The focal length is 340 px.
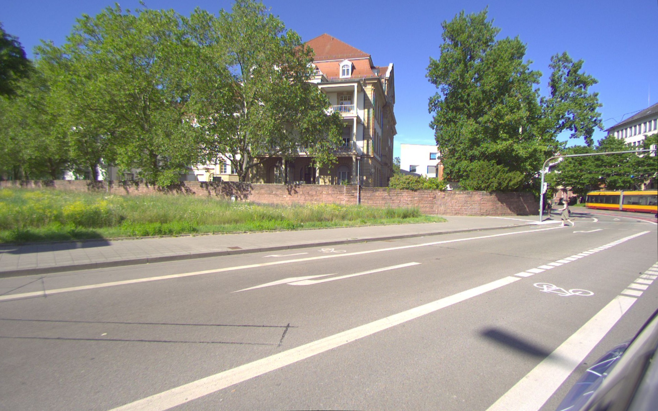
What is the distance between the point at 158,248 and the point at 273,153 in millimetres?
34081

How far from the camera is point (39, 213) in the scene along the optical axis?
10346 millimetres

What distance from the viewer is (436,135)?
132 feet

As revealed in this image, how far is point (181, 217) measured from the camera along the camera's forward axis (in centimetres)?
1311

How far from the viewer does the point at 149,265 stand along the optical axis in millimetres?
7665

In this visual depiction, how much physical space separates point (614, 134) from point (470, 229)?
79.9m

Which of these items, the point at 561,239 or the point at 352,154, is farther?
the point at 352,154

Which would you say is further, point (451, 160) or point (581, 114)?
point (451, 160)

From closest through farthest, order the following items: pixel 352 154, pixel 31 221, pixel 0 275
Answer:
pixel 0 275, pixel 31 221, pixel 352 154

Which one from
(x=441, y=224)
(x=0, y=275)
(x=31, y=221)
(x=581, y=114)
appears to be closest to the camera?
(x=0, y=275)

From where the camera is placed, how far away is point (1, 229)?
970cm

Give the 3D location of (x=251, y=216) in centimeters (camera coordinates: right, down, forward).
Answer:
(-323, 64, 1493)

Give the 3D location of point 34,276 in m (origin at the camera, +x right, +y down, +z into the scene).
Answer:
(-5.47, 1.37, 6.43)

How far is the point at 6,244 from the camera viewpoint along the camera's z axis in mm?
8559

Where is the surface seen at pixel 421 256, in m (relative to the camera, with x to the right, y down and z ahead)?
(2.67, 1.45, 9.40)

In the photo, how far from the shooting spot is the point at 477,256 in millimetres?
9474

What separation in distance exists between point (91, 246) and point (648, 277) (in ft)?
42.1

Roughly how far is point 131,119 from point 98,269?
3410 centimetres

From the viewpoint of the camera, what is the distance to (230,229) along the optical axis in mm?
12498

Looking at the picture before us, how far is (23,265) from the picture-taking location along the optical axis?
6.76 meters

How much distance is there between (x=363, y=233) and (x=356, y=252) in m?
4.09

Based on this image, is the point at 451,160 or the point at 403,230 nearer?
the point at 403,230

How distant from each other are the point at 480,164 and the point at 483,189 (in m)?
2.28
